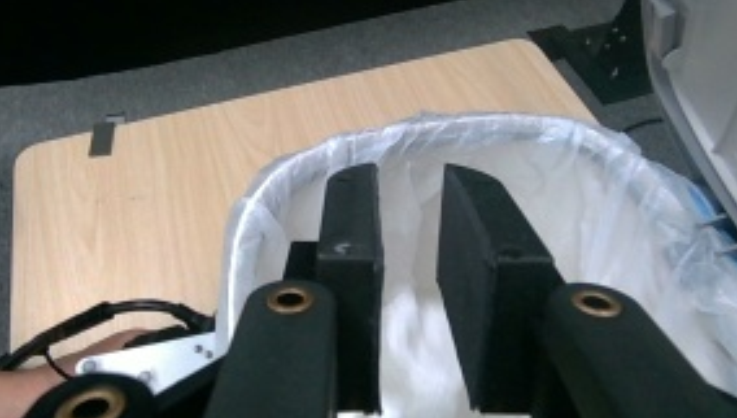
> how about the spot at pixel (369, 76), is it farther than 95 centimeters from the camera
Nope.
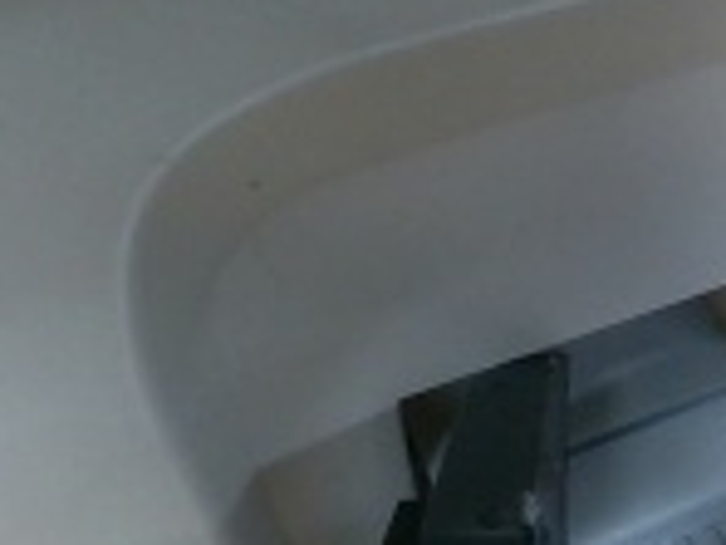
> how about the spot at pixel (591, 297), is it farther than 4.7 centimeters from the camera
Yep.
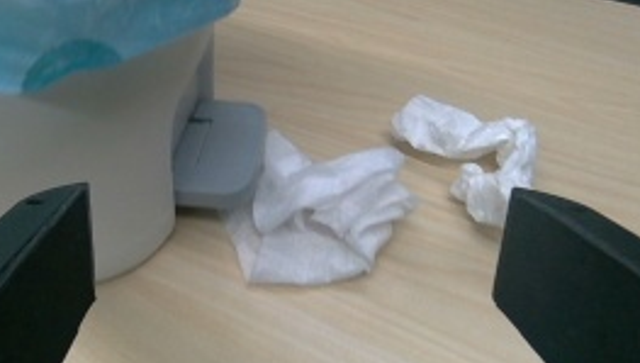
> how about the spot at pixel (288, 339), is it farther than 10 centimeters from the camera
Yep.
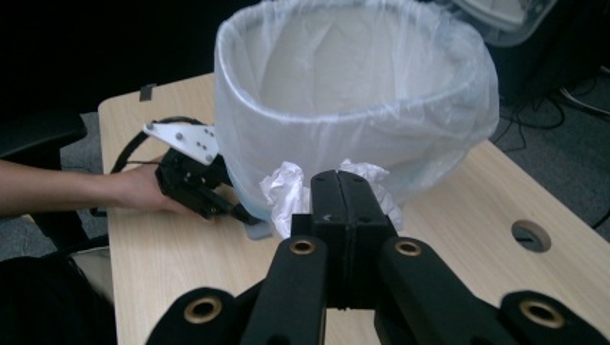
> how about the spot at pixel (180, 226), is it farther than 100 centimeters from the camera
Nope.
